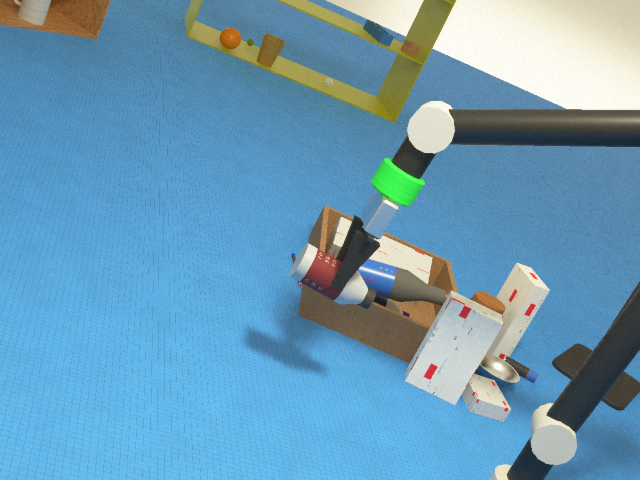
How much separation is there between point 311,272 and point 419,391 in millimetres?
369

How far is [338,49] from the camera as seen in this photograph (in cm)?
434.2

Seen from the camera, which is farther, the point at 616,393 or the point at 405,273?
the point at 616,393

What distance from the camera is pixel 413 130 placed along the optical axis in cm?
119.1

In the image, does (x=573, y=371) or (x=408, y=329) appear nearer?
(x=408, y=329)

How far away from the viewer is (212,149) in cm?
215.1

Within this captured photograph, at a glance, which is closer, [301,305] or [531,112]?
[531,112]

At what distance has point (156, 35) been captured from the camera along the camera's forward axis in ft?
9.64

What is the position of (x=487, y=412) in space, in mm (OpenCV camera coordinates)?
(284, 293, 1520)

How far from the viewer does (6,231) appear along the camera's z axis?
4.491ft

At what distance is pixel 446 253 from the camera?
2.23 meters

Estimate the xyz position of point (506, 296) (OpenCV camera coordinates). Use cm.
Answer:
(37.1, 11.2, 178.1)

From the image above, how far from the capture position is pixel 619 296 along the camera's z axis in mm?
2589

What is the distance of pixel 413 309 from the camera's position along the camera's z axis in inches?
70.96

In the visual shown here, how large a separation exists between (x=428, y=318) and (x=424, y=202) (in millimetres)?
819

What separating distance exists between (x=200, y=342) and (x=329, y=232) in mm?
639

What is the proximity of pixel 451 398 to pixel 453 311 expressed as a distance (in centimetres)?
15.8

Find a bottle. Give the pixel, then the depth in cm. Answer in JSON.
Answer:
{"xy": [323, 275], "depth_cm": 125.5}
